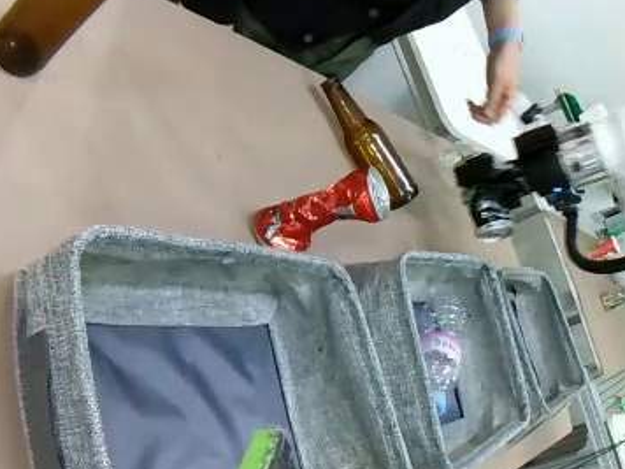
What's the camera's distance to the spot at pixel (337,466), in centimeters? About 52.1 cm
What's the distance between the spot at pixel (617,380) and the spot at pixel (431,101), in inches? About 57.0 in
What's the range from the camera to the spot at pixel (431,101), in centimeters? About 128.6 cm
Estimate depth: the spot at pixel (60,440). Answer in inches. About 12.8 in
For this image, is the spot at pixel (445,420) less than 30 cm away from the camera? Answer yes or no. No
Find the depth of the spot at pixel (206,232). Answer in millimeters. About 558 mm
